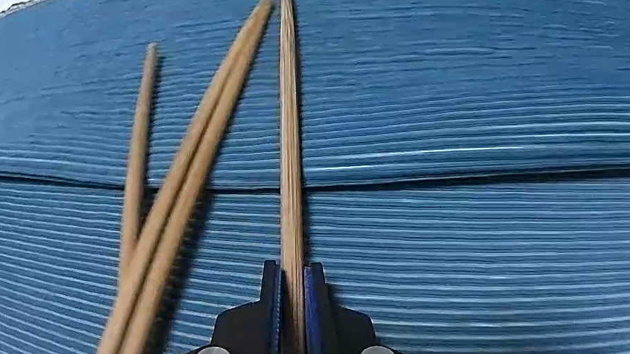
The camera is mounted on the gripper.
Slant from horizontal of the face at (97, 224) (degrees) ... 0 deg
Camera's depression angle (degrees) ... 55 deg
